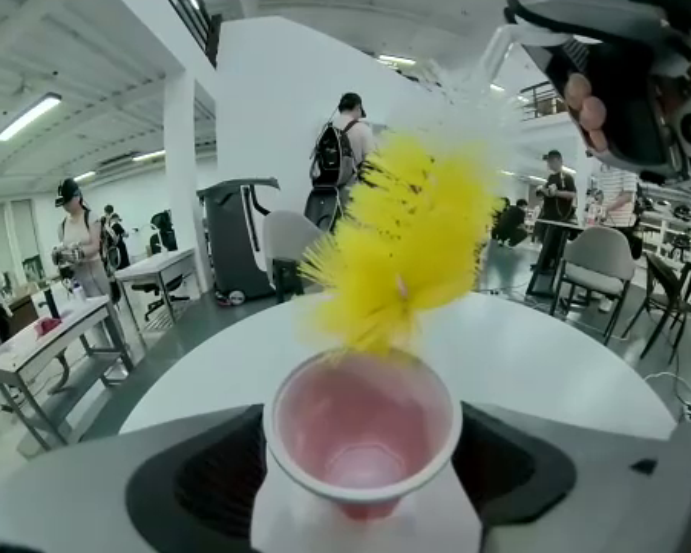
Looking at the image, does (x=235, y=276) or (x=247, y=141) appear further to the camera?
(x=247, y=141)

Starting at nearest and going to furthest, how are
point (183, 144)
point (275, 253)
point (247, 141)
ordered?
1. point (275, 253)
2. point (183, 144)
3. point (247, 141)

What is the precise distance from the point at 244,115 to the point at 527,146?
563.5 cm

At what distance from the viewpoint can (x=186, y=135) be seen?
1925 mm

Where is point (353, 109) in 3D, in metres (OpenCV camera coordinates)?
(0.040, -1.274, 1.568)

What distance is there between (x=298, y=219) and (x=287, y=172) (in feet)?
6.802

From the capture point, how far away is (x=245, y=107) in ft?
8.530

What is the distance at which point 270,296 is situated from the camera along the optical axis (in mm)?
2140

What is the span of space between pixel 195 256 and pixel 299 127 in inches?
79.49

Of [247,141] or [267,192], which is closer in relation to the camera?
[267,192]

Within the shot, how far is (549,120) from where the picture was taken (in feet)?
10.079

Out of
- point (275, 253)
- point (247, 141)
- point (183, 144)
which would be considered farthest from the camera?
point (247, 141)

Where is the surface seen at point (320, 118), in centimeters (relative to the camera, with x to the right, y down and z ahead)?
(-34.3, -206.2, 273.4)

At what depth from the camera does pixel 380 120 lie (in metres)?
2.837

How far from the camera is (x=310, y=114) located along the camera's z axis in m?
2.706

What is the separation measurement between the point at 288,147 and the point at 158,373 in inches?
110.49

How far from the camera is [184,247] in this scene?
7.127ft

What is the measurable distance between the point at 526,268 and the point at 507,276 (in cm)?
62.9

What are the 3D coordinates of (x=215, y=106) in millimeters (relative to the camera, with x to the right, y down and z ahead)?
(-1761, -2289, 2549)

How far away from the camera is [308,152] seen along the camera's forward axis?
2831 millimetres

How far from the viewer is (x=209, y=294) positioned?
231.6cm

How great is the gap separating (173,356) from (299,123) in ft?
9.581
